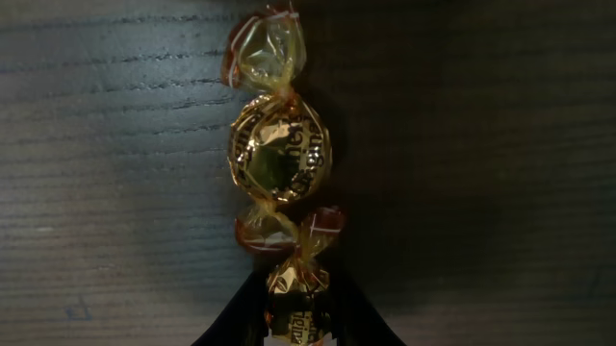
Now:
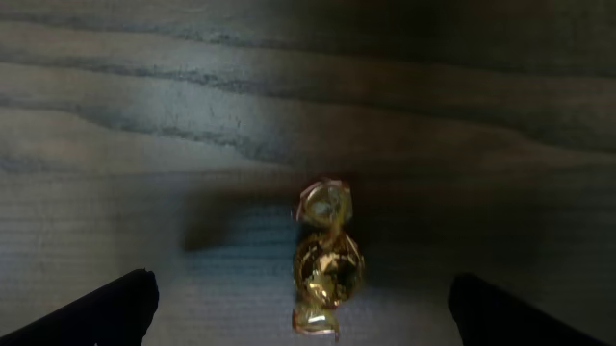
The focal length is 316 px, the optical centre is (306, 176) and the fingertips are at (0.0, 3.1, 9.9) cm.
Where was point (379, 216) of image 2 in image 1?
[350, 73]
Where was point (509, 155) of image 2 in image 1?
out of view
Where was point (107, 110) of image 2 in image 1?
out of view
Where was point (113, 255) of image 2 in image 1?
out of view
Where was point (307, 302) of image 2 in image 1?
[255, 204]
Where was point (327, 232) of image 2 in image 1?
[272, 94]
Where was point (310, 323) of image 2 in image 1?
[261, 235]
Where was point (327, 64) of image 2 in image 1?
out of view
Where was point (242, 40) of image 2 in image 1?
out of view
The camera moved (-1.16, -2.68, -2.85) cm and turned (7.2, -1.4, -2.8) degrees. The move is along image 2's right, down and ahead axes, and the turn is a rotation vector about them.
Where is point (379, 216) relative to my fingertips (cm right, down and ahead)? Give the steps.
Same point in image 1: (350, 73)
Lens distortion: small
Without the rotation = (350, 73) rotated by (-7.2, 1.4, 2.8) degrees = (360, 117)
Disparity in y = 117 − 216 = -99 px
Pixels from centre = 117 − 176 = -59 px
Depth = (focal length × move down − pixels from centre × move ahead) / disparity = (316 × (-2.68) − (-59) × (-2.85)) / (-99) = (-846.88 − 168.15) / (-99) = -1015.03 / (-99) = 10.3 cm
Right of the camera = (x − centre x) × depth / focal length = (379 − 306) × 10.3 / 316 = 2.4 cm
Down from the camera = (y − centre y) × depth / focal length = (216 − 176) × 10.3 / 316 = 1.3 cm
From the fingertips = (right, down, depth) − fingertips = (2.4, 1.3, 10.3) − (0.0, 3.1, 9.9) = (2.4, -1.8, 0.4) cm
Between the fingers? maybe
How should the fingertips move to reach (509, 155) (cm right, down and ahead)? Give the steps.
Same point in image 1: out of view, so can't triangulate
Depth by eye ≈ 9.5 cm
Right of the camera = (x − centre x) × depth / focal length = (509 − 306) × 9.5 / 316 = 6.1 cm
Down from the camera = (y − centre y) × depth / focal length = (155 − 176) × 9.5 / 316 = -0.6 cm
From the fingertips = (right, down, depth) − fingertips = (6.1, -0.6, 9.5) − (0.0, 3.1, 9.9) = (6.1, -3.7, -0.4) cm
Between the fingers? no
